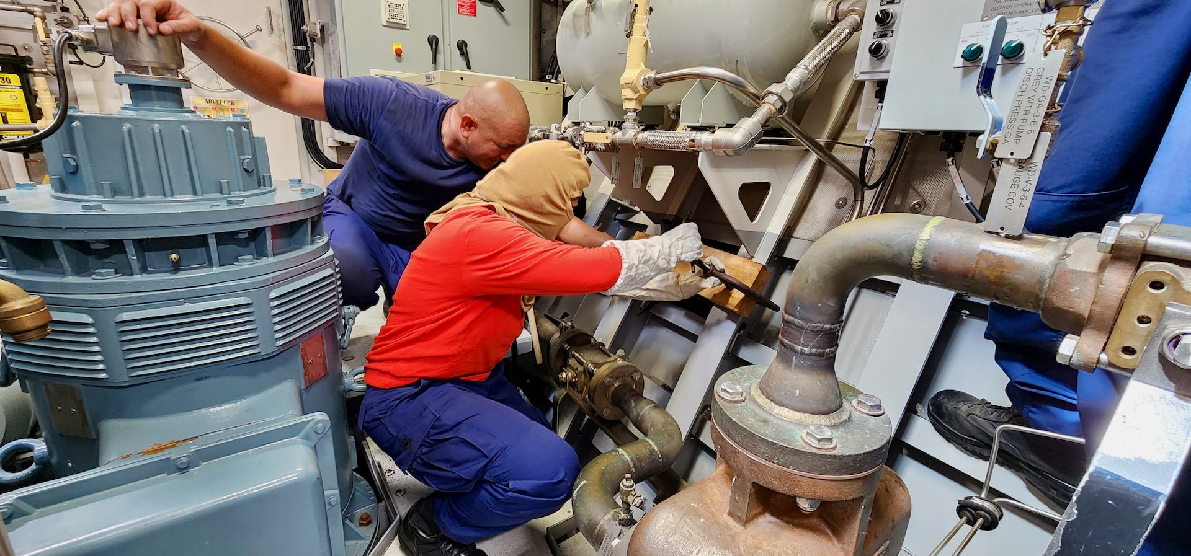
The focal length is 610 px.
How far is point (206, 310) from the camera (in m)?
0.844
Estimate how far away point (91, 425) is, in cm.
84.9
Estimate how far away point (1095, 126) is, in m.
0.715
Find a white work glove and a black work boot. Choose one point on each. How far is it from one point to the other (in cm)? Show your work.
White work glove: pixel (670, 287), depth ≈ 133.3 cm
Black work boot: pixel (1015, 445), depth ≈ 94.8 cm
Difference in the image plane ≈ 54.2 cm
Depth difference = 133.3 - 94.8 = 38.5 cm
Straight-line distance = sqrt(difference in the image plane^2 + depth difference^2) = sqrt(54.2^2 + 38.5^2) = 66.5 cm
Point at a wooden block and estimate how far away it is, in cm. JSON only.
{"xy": [734, 270], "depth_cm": 131.9}
